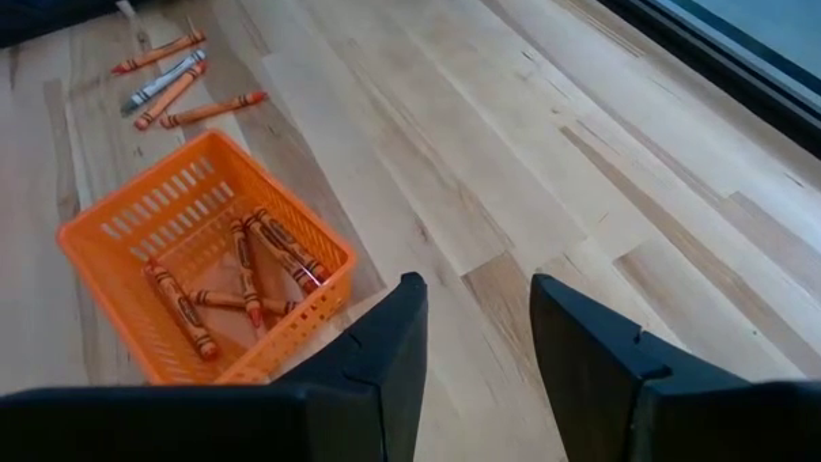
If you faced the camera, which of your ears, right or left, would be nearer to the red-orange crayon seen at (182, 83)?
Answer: Right
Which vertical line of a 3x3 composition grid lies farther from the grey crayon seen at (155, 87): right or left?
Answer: Right
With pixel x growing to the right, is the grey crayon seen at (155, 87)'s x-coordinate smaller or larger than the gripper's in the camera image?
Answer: Smaller
